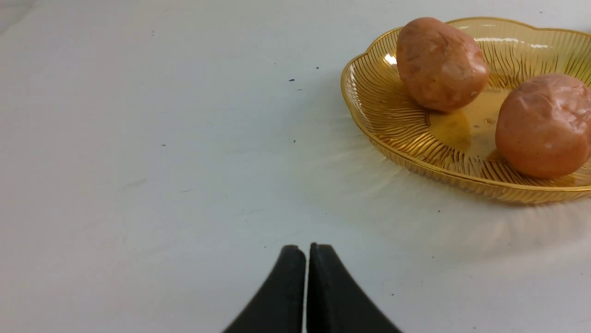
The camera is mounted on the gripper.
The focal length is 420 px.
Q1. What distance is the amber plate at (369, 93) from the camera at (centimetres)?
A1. 36.5 cm

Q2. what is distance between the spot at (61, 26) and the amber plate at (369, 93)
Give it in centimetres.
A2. 46.7 cm

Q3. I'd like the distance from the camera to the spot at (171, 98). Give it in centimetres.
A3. 42.5 cm

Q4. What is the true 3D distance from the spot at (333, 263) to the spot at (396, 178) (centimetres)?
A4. 22.4 cm

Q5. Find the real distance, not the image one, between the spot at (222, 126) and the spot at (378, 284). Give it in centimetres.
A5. 20.7 cm

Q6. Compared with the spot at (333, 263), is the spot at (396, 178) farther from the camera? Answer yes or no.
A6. Yes

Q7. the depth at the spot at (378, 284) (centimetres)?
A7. 25.0 cm

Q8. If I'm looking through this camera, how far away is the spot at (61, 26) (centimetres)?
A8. 58.3 cm

